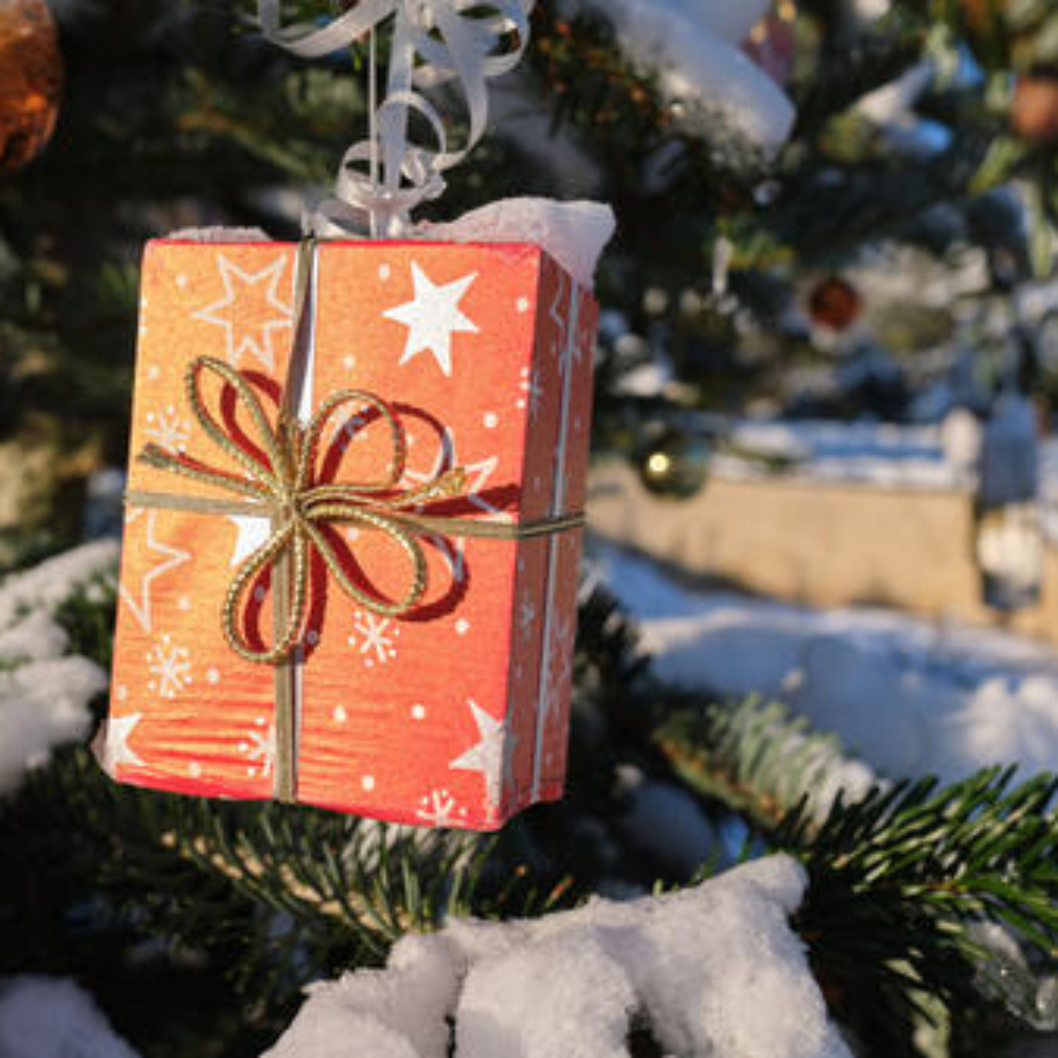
The real width of the gift box is roughly 83 mm.
In camera coordinates, the gift box has a depth of 210 mm.
From the viewpoint of this photo, the pine branch at (962,880) is 213 mm away.
